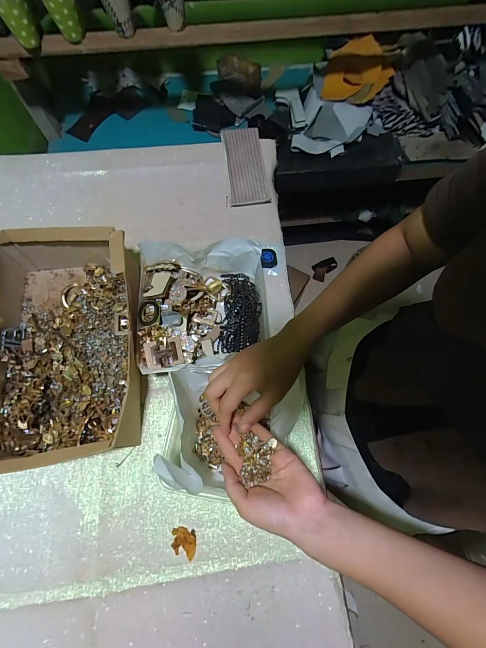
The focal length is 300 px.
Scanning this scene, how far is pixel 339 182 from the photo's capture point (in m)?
0.815

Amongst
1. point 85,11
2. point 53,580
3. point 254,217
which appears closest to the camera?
point 53,580

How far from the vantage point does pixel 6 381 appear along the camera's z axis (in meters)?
0.465

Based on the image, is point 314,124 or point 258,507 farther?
point 314,124

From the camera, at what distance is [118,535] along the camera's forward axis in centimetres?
42.5

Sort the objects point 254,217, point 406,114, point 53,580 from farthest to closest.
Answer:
point 406,114 → point 254,217 → point 53,580

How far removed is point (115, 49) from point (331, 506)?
2.829 ft

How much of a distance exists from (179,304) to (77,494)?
1.035 ft

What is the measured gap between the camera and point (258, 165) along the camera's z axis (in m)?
0.622

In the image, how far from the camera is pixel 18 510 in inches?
16.95

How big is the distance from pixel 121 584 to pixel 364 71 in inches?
44.66

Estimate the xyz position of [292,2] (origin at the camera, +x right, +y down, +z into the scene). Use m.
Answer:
(0.113, -0.733, 0.691)

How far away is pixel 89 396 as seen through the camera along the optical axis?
0.461 meters

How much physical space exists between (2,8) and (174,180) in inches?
14.92

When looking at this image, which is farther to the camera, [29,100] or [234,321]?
[29,100]

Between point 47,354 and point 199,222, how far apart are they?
35.5cm

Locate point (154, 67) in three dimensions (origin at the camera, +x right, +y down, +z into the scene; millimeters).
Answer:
(-254, -731, 864)

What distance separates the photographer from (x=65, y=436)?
446 millimetres

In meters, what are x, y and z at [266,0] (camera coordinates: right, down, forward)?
(0.054, -0.726, 0.679)

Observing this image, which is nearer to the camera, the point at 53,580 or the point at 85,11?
the point at 53,580

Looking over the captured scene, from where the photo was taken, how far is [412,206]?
114.0 cm

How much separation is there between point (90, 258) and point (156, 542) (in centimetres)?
46.0

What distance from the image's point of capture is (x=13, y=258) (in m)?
0.505
